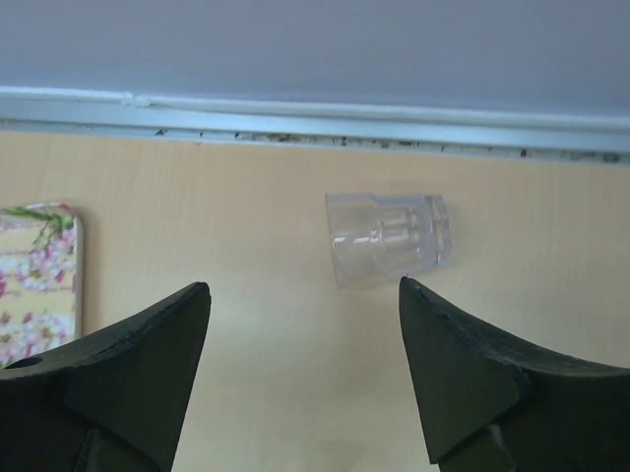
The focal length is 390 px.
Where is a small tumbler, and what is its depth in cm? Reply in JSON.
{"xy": [386, 238], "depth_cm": 28.2}
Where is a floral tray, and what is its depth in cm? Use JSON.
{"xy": [40, 235], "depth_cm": 32.7}
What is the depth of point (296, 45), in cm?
24.9
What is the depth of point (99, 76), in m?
0.326
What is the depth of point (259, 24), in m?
0.234
